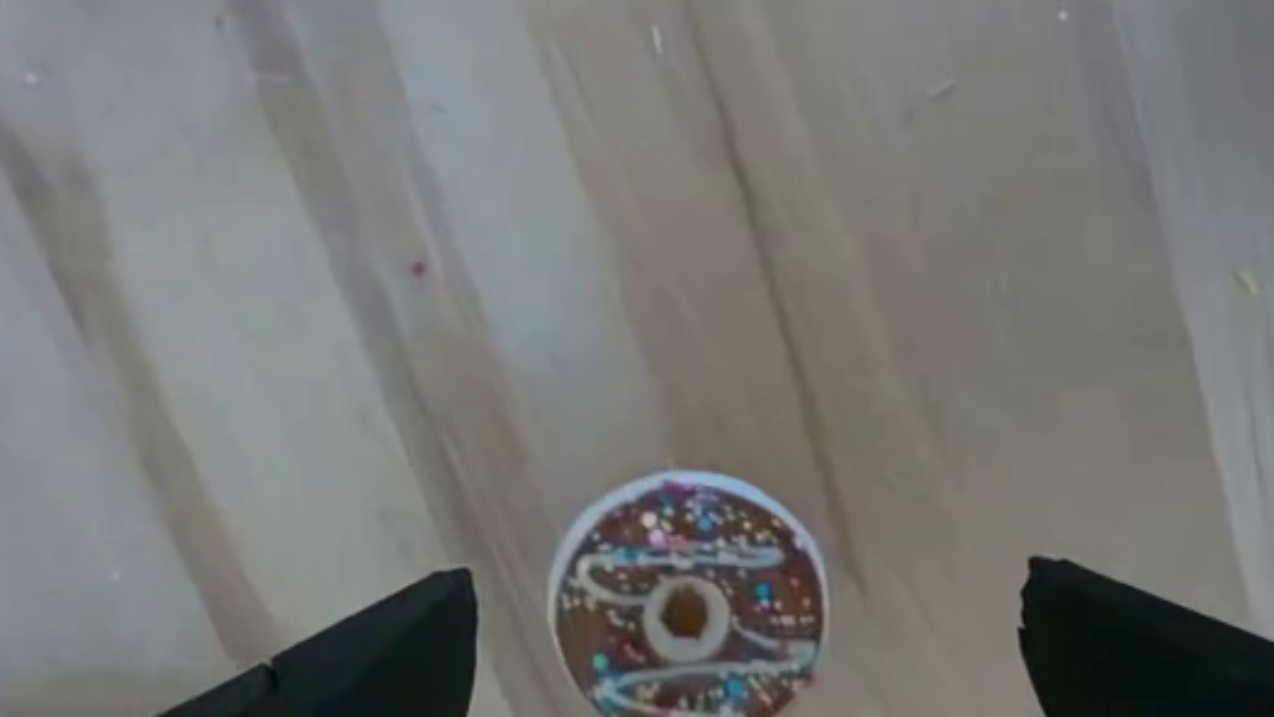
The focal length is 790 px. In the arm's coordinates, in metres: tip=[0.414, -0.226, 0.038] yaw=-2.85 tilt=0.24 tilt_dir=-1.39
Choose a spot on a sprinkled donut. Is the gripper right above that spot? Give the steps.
Sprinkled donut: at (689, 572)
Where the gripper would land: (730, 552)
Offset right in the picture ≈ -0.007 m
Offset up in the picture ≈ -0.003 m
Picture right, in the arm's axes = (cos(yaw), sin(yaw)) = (cos(-2.85), sin(-2.85)) = (-0.958, -0.287)
Picture up, in the arm's axes = (-sin(yaw), cos(yaw)) = (0.287, -0.958)
Move = offset right · picture right + offset up · picture up = -0.007 · (-0.958, -0.287) + (-0.003) · (0.287, -0.958) = (0.006, 0.005) m
Target = tip + move = (0.414, -0.226) + (0.006, 0.005) = (0.420, -0.221) m
Length of the move = √(0.006² + 0.005²) = 0.008 m
Lined up (within 0.02 m)? 0.008 < 0.02, so yes
